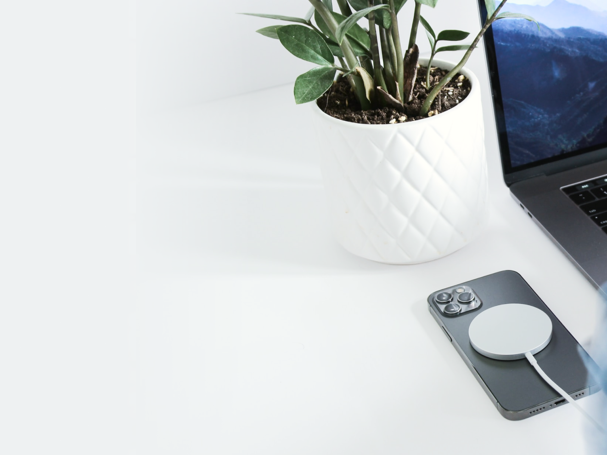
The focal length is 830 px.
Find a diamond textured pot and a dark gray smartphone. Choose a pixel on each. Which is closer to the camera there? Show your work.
Diamond textured pot: at (407, 182), depth ≈ 60.9 cm
Dark gray smartphone: at (512, 373), depth ≈ 54.9 cm
Comparison: 54.9 < 60.9
Closer to the camera: dark gray smartphone
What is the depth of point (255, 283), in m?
0.667
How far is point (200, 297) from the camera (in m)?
0.660
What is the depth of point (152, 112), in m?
0.931
